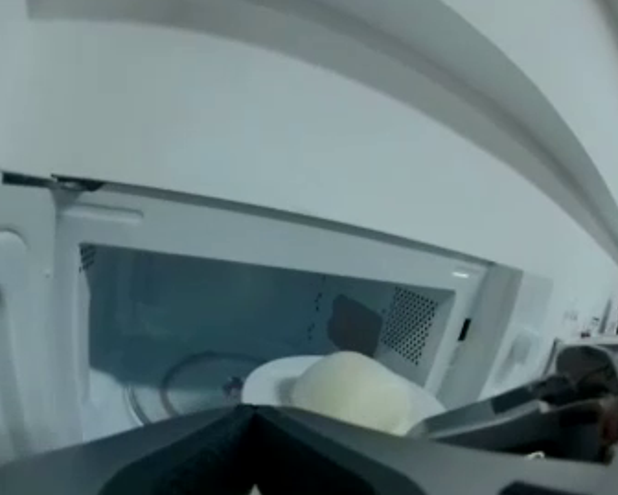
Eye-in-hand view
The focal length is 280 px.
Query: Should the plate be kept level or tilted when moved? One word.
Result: Level
Query: What's the extra depth of pixel (306,103) beyond pixel (146,289) in m?
Result: Roughly 0.165 m.
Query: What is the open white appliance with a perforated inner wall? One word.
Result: Microwave
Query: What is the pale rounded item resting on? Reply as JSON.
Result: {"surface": "white plate"}
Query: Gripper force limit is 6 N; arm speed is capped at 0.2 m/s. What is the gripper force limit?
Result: The gripper force limit is 6 N.
Query: which is nearer, pixel (482,52) or the bun seen at (355,391)
Result: The bun seen at (355,391).
